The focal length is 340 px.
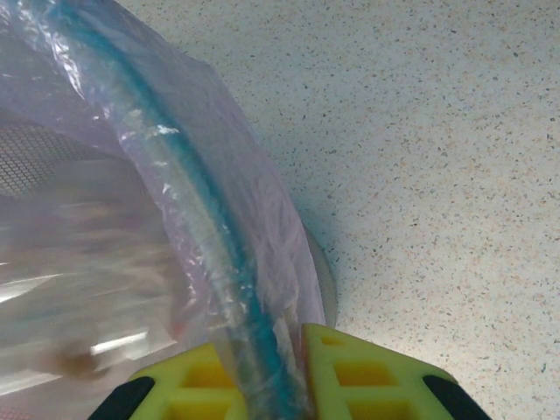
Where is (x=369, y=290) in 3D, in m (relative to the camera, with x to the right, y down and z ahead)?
(0.081, 0.070, 0.315)

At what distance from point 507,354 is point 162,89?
33.5 cm

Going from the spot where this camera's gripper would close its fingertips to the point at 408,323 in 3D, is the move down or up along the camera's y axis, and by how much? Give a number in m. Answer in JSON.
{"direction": "down", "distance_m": 0.063}

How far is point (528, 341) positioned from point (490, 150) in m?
0.163

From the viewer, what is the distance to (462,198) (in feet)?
0.991

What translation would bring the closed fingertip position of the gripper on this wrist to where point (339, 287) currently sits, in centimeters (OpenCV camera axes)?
(5.4, 3.5, 22.9)

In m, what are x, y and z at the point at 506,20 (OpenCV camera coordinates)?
(0.203, -0.174, 0.306)

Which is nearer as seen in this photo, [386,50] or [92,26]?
[92,26]

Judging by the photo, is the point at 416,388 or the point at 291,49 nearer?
the point at 416,388

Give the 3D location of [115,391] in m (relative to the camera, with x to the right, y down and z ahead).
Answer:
(-0.029, 0.031, 0.059)

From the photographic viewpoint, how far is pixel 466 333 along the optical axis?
0.291 m

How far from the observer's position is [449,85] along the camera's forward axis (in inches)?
12.33

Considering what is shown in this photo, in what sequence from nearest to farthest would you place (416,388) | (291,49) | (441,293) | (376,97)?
(416,388)
(441,293)
(376,97)
(291,49)

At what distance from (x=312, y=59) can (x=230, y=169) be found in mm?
318

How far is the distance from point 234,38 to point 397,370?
15.22 inches

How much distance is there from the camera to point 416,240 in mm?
309

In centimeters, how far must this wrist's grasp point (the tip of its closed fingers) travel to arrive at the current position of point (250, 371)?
3.6

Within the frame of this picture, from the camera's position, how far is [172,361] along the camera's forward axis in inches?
2.71

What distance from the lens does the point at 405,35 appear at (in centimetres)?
32.7

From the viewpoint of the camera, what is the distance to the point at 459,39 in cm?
31.5

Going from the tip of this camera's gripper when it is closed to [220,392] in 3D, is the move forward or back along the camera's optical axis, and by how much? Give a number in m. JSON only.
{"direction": "back", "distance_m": 0.034}

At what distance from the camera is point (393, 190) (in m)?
0.317

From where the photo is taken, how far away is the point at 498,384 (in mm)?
282

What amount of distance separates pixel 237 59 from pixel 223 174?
0.346 metres

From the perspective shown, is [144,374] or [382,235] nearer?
[144,374]

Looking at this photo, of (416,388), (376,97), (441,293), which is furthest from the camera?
(376,97)

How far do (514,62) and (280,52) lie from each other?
8.62 inches
